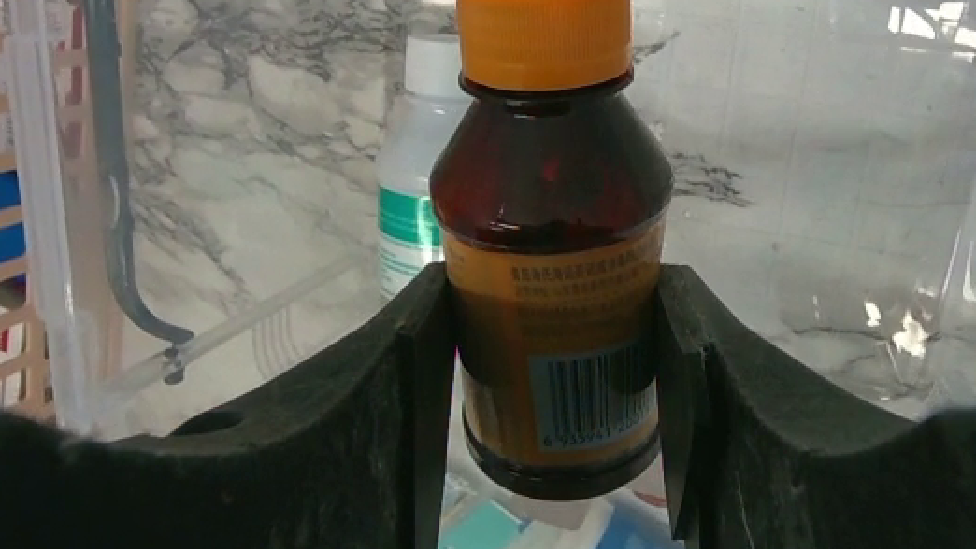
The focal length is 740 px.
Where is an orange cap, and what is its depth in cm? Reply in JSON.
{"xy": [541, 21], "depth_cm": 10.8}
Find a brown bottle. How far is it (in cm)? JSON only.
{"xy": [548, 180], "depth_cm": 11.5}
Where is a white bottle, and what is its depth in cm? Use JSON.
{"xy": [429, 111], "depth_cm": 21.5}
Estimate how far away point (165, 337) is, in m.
0.311
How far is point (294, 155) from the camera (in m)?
0.273
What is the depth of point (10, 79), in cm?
23.6
